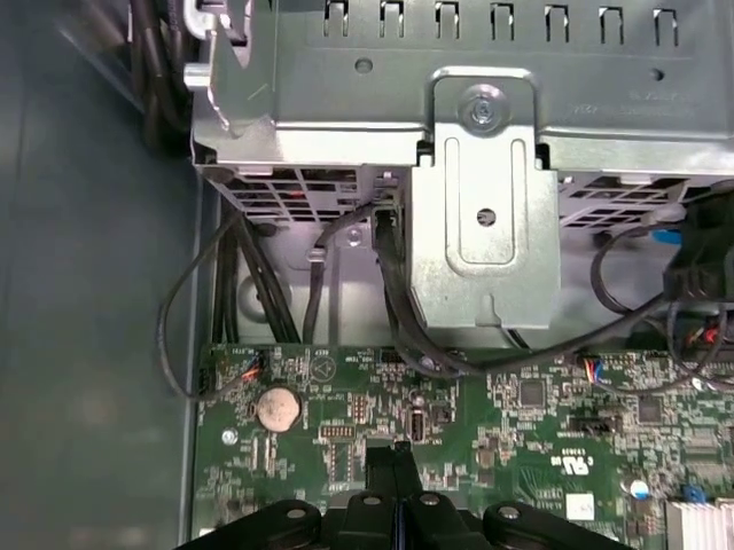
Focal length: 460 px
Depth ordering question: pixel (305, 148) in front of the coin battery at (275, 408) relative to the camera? yes
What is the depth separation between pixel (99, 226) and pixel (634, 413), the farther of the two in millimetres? 79
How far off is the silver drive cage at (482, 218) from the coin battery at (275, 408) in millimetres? 131
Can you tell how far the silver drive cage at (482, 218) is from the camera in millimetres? 149
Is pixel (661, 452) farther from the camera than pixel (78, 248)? yes
